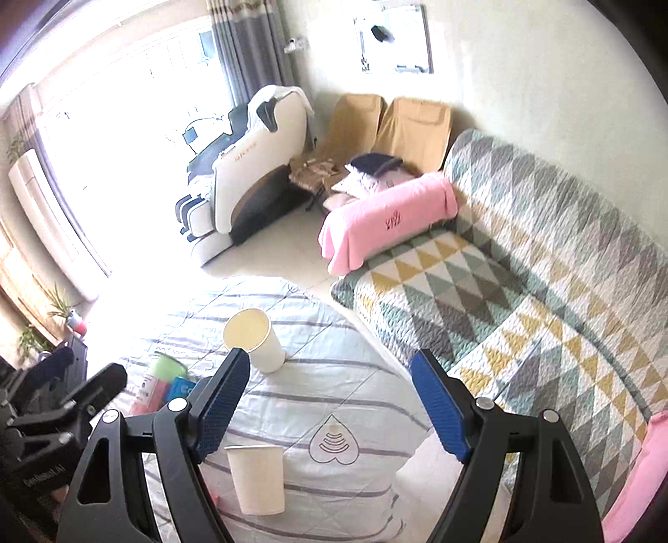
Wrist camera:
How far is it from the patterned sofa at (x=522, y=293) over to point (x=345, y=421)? 0.89 meters.
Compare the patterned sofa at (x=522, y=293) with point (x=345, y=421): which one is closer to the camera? Point (x=345, y=421).
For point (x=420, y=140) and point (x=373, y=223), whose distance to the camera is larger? Point (x=420, y=140).
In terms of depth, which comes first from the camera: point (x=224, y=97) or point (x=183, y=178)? Point (x=224, y=97).
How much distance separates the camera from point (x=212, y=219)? 1.65 meters.
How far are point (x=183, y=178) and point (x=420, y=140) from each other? 2.40 meters.
